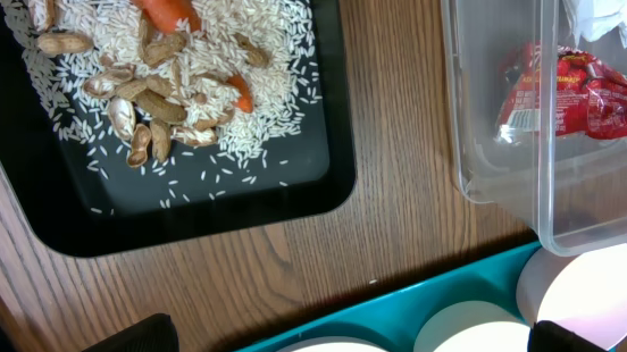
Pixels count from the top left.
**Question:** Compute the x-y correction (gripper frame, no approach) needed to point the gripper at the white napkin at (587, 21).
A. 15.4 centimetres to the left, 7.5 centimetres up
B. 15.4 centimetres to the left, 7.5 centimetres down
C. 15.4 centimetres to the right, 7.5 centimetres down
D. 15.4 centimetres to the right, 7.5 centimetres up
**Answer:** D.

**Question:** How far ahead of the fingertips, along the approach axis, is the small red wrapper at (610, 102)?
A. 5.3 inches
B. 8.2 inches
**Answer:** B.

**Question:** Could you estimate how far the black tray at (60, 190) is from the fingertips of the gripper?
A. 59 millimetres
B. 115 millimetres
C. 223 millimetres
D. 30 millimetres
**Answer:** C.

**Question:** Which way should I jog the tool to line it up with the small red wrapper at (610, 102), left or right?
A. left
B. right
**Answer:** B.

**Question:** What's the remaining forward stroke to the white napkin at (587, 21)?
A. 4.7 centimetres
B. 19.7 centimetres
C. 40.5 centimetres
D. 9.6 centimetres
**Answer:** B.

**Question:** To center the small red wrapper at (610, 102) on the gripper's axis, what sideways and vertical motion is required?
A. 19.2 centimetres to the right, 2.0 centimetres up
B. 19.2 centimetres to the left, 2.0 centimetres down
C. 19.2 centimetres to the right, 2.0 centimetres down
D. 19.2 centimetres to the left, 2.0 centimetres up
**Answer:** A.

